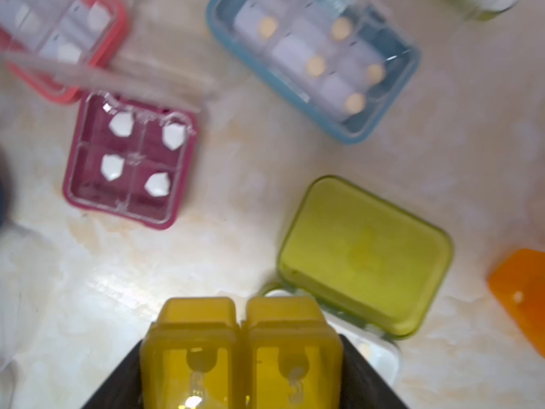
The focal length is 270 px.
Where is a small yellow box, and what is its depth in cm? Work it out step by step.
Location: (189, 350)
Edge pixels: (141, 378), (239, 371)
Apparent size = √((239 − 141)² + (378 − 371)²) = 98 px
Actual size ≈ 2.8 cm
Depth = focal length × actual size ÷ apparent size = 270 × 2.8 ÷ 98 = 7.7 cm
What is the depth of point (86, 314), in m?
0.175
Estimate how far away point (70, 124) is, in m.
0.170
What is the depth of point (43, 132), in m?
0.169
